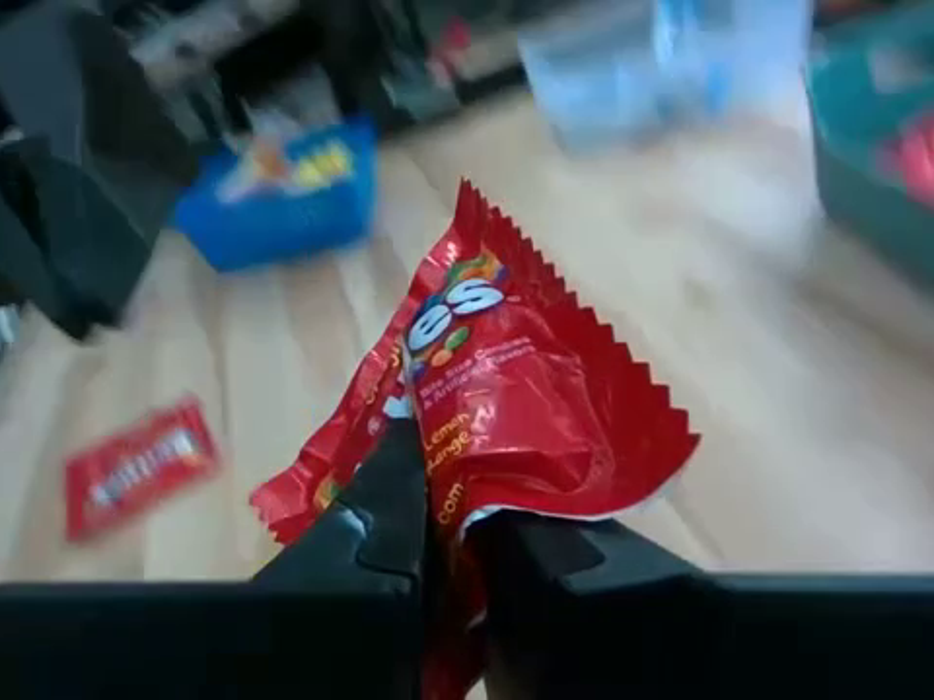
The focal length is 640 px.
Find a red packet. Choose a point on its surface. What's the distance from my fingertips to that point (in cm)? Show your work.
Where the fingertips would meet: at (452, 454), depth ≈ 10.9 cm
Red packet: at (123, 475), depth ≈ 33.8 cm
Ahead = object depth - fingertip depth = 33.8 - 10.9 = 22.9 cm
Right of the fingertips ≈ -15.3 cm
Down from the fingertips ≈ 5.1 cm
Straight-line distance = sqrt(ahead^2 + right^2 + down^2) = sqrt(22.9^2 + (-15.3)^2 + 5.1^2) = 28.0 cm
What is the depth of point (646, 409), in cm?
8.3
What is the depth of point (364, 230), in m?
0.483
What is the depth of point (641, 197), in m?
0.418
